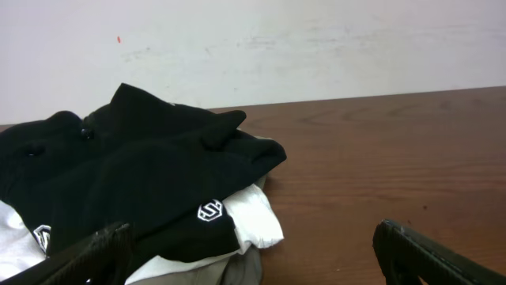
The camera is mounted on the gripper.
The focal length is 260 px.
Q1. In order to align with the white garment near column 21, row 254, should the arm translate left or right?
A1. Should be left.

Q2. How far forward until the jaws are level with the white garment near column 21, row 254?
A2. It's 5.6 cm.

